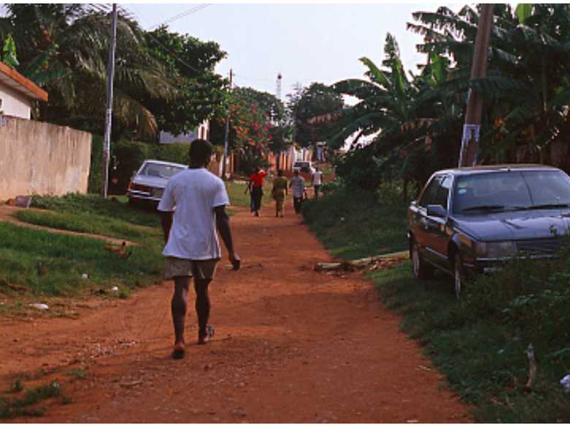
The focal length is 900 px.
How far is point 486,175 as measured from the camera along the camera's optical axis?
10.8 m

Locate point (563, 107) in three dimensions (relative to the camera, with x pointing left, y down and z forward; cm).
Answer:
(-580, -220, 1865)

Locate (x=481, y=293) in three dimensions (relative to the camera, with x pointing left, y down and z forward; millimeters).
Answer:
(-1889, 772, 8626)

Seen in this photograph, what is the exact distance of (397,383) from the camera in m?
6.50

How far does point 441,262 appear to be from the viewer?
34.4 ft

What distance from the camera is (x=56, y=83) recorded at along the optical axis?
1233 inches

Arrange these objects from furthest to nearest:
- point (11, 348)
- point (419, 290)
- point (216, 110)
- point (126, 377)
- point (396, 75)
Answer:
point (216, 110) → point (396, 75) → point (419, 290) → point (11, 348) → point (126, 377)

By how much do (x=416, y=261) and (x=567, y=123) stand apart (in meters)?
6.63

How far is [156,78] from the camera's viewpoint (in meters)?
34.9

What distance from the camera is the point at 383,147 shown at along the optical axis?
2604cm

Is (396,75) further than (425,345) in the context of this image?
Yes

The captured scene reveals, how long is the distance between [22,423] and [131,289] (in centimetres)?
704

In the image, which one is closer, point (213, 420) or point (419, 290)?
point (213, 420)

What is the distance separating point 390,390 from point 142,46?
97.5 ft

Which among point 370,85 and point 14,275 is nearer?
point 14,275

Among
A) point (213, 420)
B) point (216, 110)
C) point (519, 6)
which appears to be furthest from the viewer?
point (216, 110)

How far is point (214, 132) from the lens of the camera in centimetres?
6230

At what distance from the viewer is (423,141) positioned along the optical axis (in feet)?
81.5

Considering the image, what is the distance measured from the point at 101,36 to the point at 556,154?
20.2 meters

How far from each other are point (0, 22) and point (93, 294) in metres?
20.7

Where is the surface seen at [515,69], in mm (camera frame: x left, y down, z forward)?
(-4743, -2965, 18436)

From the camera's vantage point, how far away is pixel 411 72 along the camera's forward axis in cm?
2886

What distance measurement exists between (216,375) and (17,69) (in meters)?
27.2
